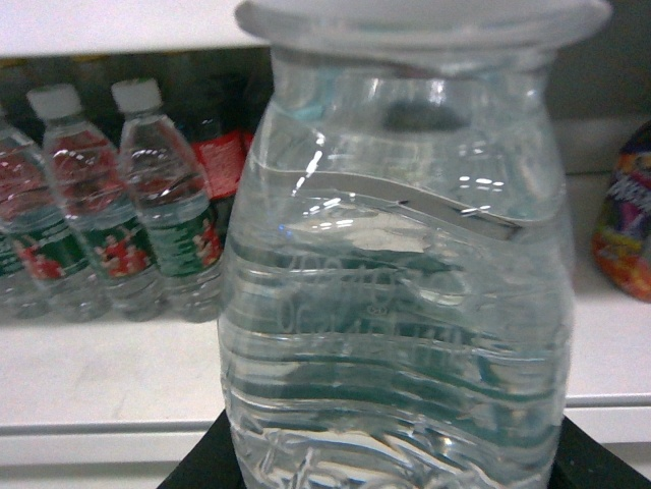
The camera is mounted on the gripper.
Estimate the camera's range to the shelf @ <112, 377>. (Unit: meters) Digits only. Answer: 0.362
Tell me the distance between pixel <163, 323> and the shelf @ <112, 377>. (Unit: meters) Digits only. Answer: 0.069
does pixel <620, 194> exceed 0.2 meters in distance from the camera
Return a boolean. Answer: true
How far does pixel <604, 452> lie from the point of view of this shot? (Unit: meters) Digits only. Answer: 0.064
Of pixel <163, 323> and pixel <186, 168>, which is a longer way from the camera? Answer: pixel <163, 323>
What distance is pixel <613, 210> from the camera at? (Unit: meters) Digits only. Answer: 0.380
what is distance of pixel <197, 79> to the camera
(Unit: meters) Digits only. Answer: 0.367
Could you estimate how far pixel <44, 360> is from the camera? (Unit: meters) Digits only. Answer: 0.384
